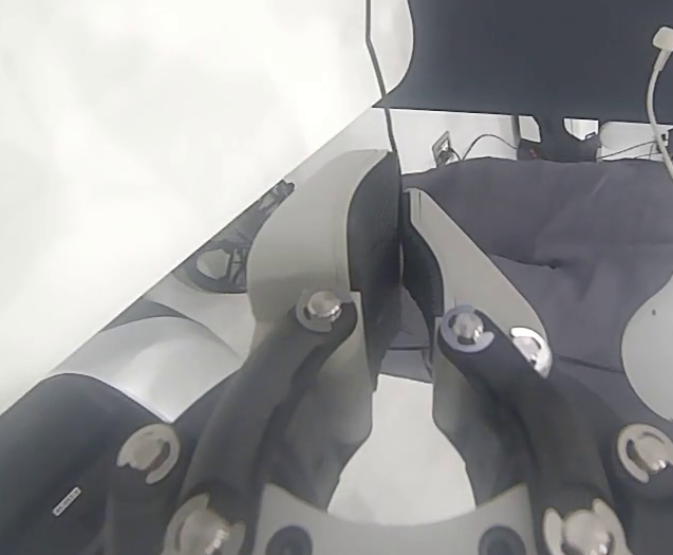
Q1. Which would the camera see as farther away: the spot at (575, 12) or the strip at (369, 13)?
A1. spot at (575, 12)

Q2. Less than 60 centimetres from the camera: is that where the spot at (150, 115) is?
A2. Yes.

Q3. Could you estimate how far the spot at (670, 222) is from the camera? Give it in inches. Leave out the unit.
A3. 22.7

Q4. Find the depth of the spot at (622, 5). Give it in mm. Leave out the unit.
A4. 548

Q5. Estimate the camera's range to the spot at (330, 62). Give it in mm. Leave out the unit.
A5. 392

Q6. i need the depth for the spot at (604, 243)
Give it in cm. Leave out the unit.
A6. 60.1

